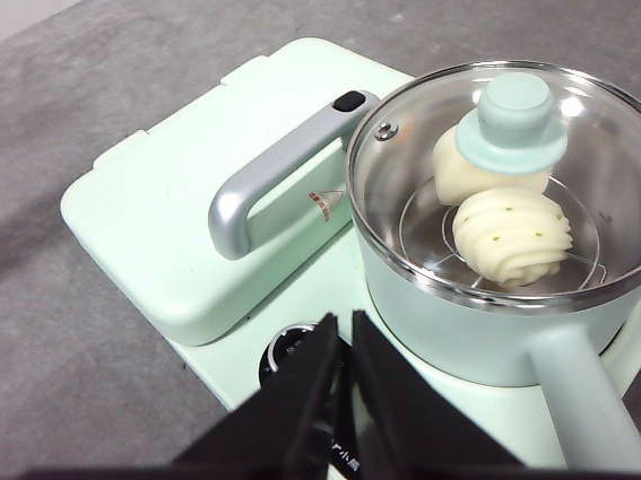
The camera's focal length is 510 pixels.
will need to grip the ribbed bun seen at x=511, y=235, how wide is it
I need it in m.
0.056 meters
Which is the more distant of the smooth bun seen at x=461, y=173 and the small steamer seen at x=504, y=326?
The more distant is the smooth bun.
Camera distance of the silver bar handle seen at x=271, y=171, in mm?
It's roughly 290 millimeters from the lens.
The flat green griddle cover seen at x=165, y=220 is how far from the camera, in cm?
The depth is 32.4 centimeters.
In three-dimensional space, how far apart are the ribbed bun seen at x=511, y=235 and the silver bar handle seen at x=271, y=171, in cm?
I get 13.4 centimeters.
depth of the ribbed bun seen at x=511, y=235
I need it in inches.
Close to 9.8 inches.
